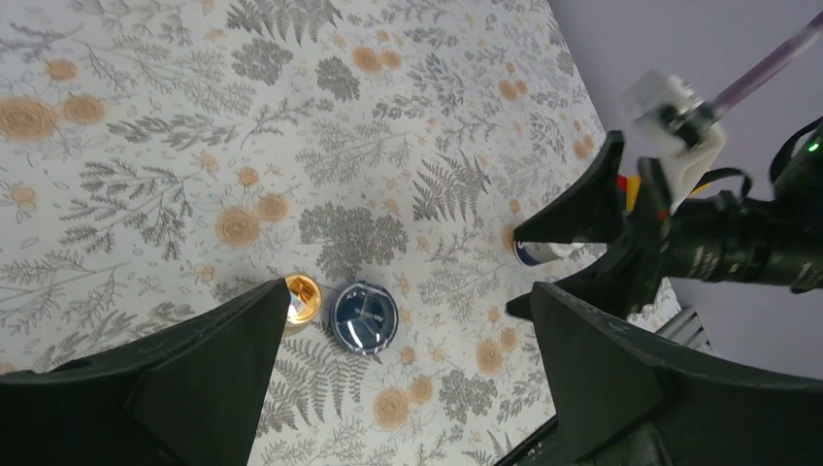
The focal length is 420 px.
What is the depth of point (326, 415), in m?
0.39
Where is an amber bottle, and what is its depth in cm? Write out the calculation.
Position in the image: (304, 299)
Endpoints: (302, 329), (304, 275)
Apparent size = sqrt((304 - 302)**2 + (329 - 275)**2) = 54 px
Real size ~ 4.0 cm
Distance = focal length * real size / apparent size = 420 * 4.0 / 54 = 31.1 cm
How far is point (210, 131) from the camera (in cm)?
41.1
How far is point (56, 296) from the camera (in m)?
0.31
